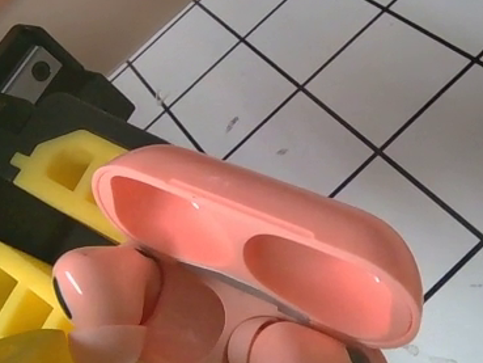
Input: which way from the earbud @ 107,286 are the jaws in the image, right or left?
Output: right
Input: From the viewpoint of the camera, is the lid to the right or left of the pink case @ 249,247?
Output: right
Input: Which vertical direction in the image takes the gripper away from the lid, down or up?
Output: down
